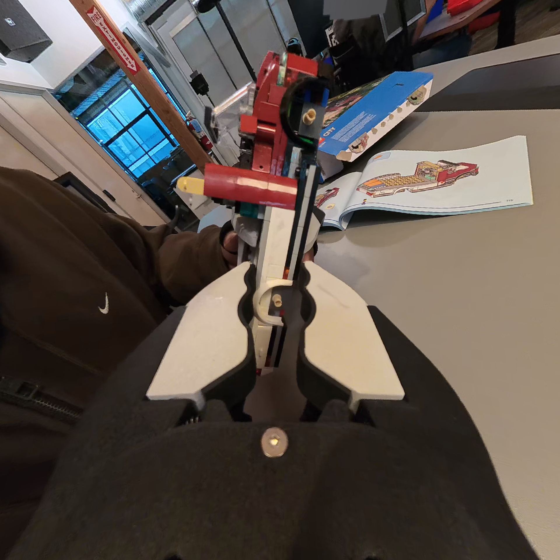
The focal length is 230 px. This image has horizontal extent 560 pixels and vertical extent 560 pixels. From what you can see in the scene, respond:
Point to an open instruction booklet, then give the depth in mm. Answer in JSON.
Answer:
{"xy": [439, 181], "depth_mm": 272}

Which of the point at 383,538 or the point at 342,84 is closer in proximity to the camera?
the point at 383,538

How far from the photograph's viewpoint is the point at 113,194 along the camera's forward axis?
3.10 m

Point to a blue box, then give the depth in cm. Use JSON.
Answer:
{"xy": [372, 112], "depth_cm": 39.1}

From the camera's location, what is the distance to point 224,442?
0.05 m

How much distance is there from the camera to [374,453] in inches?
1.89

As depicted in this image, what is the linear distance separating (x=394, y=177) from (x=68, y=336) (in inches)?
16.05

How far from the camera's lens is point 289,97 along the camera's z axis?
116mm

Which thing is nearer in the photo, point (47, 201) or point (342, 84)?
point (47, 201)

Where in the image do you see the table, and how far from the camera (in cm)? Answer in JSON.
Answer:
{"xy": [454, 303], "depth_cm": 18.1}

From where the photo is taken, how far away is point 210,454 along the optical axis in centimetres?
4.8

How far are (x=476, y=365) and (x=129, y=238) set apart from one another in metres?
0.42

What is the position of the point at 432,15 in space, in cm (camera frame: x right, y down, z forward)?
(129.4, -224.5, 199.5)

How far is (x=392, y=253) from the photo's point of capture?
0.813ft

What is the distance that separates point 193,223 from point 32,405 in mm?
4201

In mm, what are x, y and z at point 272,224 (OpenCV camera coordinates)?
(-4, -31, 130)

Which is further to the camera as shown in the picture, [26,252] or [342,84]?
[342,84]

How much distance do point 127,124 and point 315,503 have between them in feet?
18.57

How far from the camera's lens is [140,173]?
4.31 metres

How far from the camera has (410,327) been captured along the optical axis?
0.611ft
